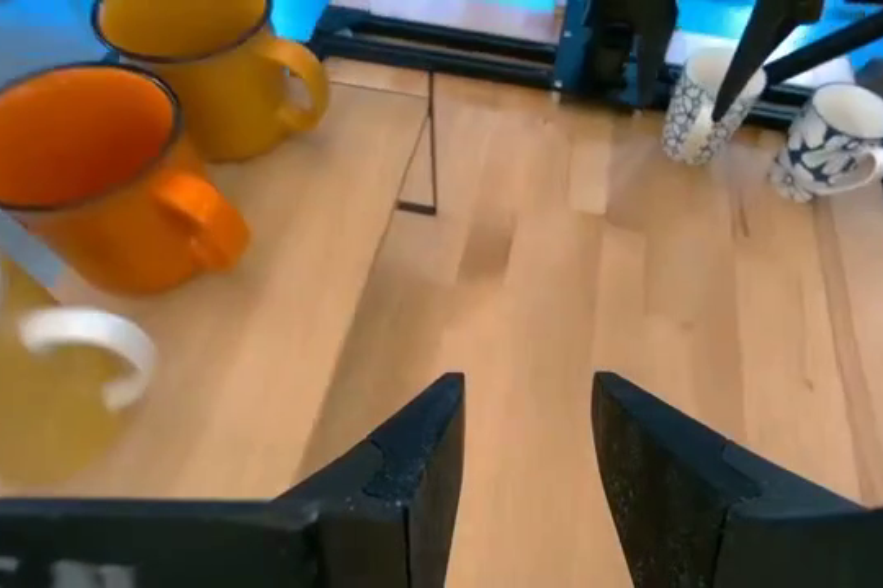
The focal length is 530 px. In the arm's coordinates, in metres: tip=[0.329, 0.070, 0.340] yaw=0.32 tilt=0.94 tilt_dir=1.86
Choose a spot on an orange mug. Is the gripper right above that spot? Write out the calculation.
Orange mug: pixel (89, 170)
Spot straight below the gripper: (468, 581)
Error right in the picture: about -0.246 m
Error up in the picture: about 0.202 m
Picture right, in the arm's axes = (cos(yaw), sin(yaw)) = (cos(0.32), sin(0.32)) = (0.949, 0.315)
Picture up, in the arm's axes = (-sin(yaw), cos(yaw)) = (-0.315, 0.949)
Move = error right * picture right + error up * picture up = -0.246 * (0.949, 0.315) + 0.202 * (-0.315, 0.949) = (-0.297, 0.114) m
Target = tip + move = (0.329, 0.070) + (-0.297, 0.114) = (0.032, 0.184) m
Length of the move = sqrt((-0.297)^2 + 0.114^2) = 0.318 m
Lined up (within 0.02 m)? 0.318 >= 0.02, so no
